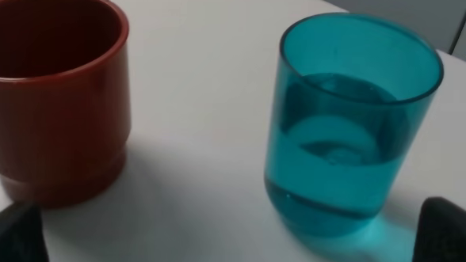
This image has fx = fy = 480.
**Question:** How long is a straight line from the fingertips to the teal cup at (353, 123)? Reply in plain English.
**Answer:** Measured at the fingertips, my distance to the teal cup at (353, 123) is 101 millimetres.

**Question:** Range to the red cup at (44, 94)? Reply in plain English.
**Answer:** The distance from the camera to the red cup at (44, 94) is 198 millimetres.

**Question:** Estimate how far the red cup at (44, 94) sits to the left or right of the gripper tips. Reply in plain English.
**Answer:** I need to move sideways to line up with the red cup at (44, 94), and the move is 69 millimetres to the left.

